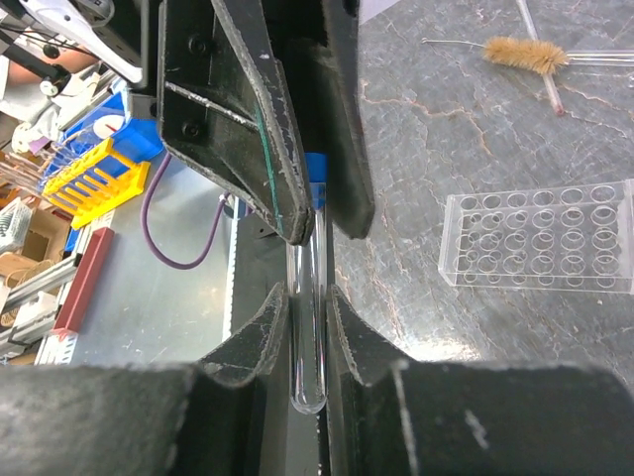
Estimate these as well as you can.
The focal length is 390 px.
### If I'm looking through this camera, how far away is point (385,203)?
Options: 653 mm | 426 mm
426 mm

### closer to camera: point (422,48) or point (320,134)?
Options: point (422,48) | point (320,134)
point (320,134)

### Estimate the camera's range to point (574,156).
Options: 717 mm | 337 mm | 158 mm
337 mm

